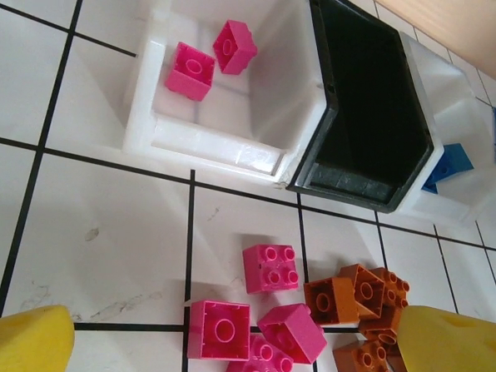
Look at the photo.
how far is the magenta brick at (190, 78) off the gripper centerline, left or right?
left 3 cm

What's the left-right and up-down distance between where the gripper is pointing and the pink lego at (219, 328)?
left 1 cm and down 8 cm

Is the gripper more to the left than the pink brick at (287, 326) is?
yep

Quick check: fingertips to the pink brick at (287, 326), along the approach axis, how far?
8 cm

how much up/down does the arm need to go, in the gripper's own frame, to face the pink brick at (287, 326) straight on
down 9 cm

Along the gripper's forward direction, how far do the fingertips have left to the pink lego at (219, 328)?
7 cm

